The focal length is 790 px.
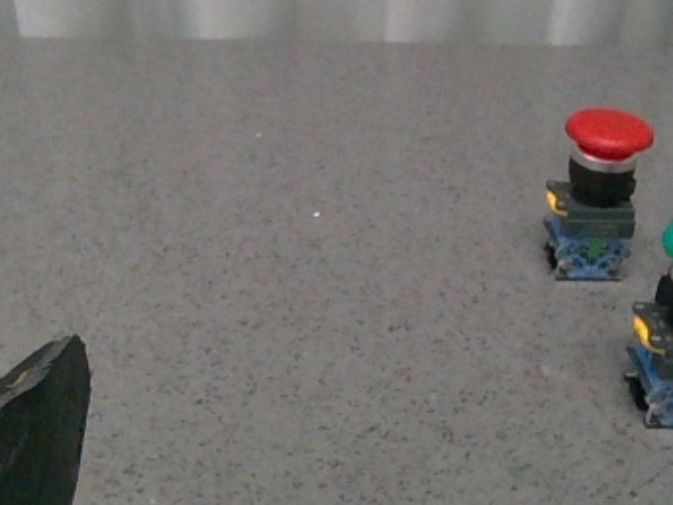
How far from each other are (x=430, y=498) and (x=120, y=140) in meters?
0.326

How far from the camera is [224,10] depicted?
0.651 m

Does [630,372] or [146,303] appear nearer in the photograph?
[630,372]

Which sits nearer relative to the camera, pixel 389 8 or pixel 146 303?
pixel 146 303

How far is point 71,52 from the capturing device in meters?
0.648

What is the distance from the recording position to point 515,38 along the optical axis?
67.6cm

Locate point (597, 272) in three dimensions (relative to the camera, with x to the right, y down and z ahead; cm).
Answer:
(12.4, 0.9, 37.5)

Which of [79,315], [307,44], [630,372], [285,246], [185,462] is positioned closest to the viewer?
[185,462]

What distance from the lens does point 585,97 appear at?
0.573 meters

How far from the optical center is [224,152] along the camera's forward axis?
1.592 feet

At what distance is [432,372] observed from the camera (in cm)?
32.1

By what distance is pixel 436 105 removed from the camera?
554 mm

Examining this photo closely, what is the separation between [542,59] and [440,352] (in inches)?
15.35

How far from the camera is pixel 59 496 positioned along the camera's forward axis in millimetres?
93

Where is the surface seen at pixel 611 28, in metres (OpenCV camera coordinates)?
(0.239, -0.195, 0.670)

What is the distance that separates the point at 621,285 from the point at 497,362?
87 millimetres

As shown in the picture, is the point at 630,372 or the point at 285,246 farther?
the point at 285,246

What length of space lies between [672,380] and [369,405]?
11.0 centimetres

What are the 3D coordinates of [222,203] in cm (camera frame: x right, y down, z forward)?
(-6.3, -2.8, 43.3)

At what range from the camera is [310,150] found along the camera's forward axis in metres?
0.489

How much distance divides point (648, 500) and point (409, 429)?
0.276 feet

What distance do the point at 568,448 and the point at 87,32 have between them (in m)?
0.551

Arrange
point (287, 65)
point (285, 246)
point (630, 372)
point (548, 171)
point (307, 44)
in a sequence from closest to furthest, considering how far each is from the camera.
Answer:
point (630, 372) < point (285, 246) < point (548, 171) < point (287, 65) < point (307, 44)
